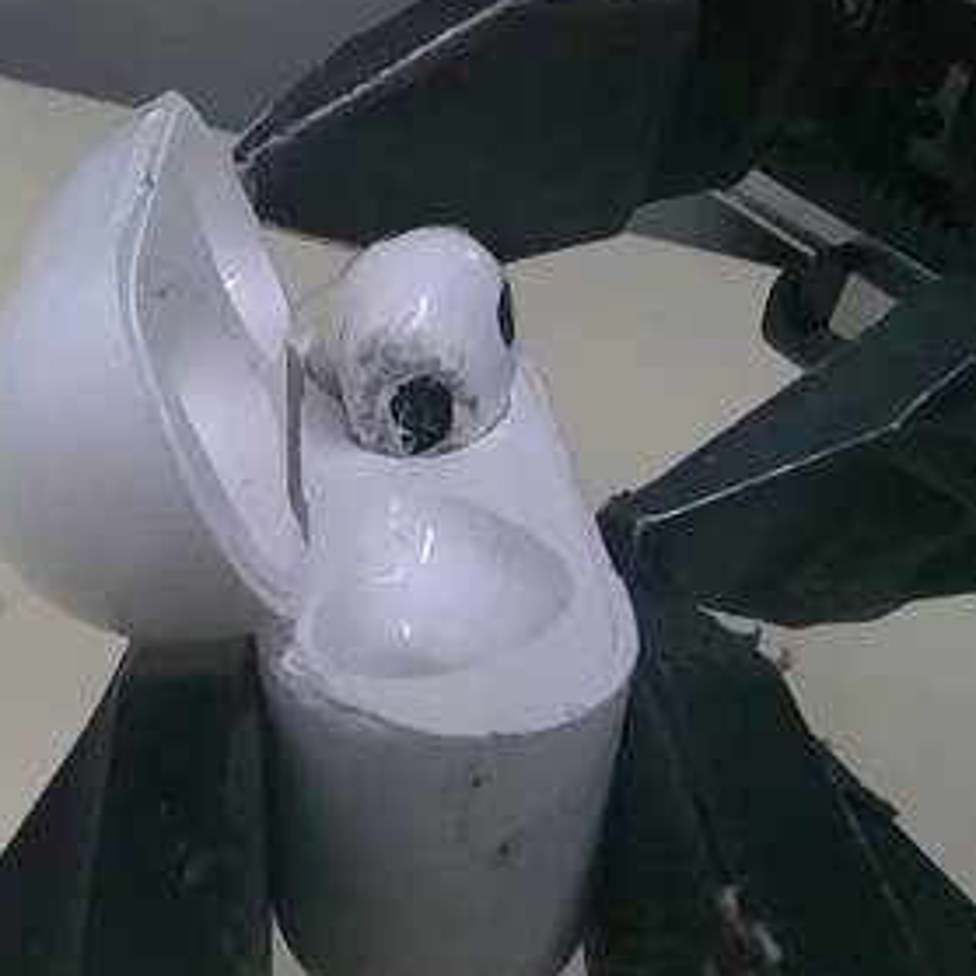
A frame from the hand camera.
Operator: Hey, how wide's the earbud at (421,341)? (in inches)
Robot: 0.5 inches
